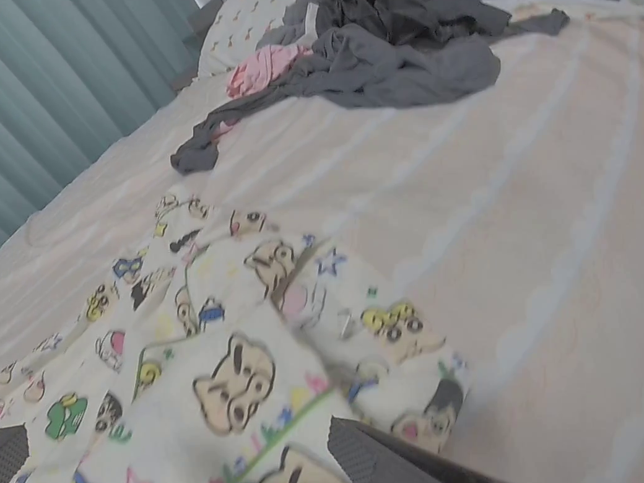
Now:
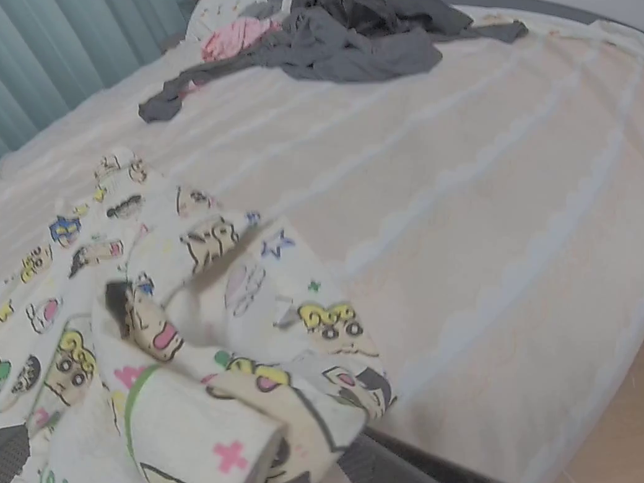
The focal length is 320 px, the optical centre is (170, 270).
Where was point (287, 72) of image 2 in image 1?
[332, 100]
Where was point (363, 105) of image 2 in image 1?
[444, 134]
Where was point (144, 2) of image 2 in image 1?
[150, 45]
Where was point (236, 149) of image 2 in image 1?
[309, 205]
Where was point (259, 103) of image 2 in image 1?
[314, 142]
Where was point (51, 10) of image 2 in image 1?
[58, 65]
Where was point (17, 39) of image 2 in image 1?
[29, 98]
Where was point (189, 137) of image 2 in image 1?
[242, 191]
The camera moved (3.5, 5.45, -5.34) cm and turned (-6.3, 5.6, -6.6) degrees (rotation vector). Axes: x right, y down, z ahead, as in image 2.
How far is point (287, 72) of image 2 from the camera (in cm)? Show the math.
In image 1: (332, 100)
Lens distortion: too large to triangulate
Depth ≈ 42.9 cm
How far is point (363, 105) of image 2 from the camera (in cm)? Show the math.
In image 1: (444, 134)
Lens distortion: too large to triangulate
Depth ≈ 28.5 cm
